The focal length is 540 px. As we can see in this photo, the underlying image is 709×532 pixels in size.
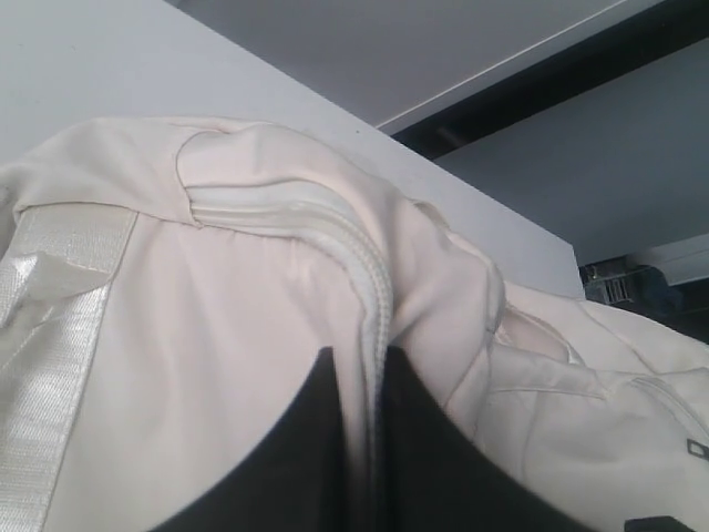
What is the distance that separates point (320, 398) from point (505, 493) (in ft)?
0.116

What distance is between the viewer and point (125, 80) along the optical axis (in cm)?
32.2

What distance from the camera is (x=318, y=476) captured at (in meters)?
0.070

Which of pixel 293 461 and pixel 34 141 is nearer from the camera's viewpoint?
pixel 293 461

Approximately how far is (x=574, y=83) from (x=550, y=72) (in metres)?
0.057

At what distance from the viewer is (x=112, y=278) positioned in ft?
0.761

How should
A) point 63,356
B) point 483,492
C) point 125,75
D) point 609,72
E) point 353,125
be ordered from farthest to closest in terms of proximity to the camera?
point 609,72
point 353,125
point 125,75
point 63,356
point 483,492

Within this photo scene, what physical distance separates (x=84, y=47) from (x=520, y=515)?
12.97 inches

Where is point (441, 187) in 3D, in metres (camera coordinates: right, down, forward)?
(0.101, -0.061, 0.628)

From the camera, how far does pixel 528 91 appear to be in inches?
43.35

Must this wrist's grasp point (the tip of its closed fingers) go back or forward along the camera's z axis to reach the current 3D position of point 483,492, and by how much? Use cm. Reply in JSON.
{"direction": "back", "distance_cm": 5.4}

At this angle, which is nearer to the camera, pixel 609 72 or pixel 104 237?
pixel 104 237

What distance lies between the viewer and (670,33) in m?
0.942

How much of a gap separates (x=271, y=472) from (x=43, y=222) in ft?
0.683

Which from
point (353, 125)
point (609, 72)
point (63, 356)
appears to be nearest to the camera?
point (63, 356)

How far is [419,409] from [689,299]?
112.70 inches

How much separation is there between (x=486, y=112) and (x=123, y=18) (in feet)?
3.095

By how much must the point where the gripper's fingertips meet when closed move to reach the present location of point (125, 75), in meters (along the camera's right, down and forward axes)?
(-0.136, -0.129, 0.204)

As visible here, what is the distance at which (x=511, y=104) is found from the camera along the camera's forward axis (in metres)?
1.140

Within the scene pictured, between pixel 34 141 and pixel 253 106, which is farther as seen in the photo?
pixel 253 106

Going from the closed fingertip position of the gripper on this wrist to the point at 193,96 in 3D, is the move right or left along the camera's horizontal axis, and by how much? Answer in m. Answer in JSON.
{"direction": "left", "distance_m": 0.108}

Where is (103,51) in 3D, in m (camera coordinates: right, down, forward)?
(-0.144, -0.109, 0.318)

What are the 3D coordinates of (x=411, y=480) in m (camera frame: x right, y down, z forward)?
(0.007, 0.030, 0.069)

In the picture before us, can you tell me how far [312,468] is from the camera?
0.072m

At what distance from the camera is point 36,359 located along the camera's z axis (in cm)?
21.3

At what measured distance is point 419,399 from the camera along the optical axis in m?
0.091

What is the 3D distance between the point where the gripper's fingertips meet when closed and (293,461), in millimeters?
47
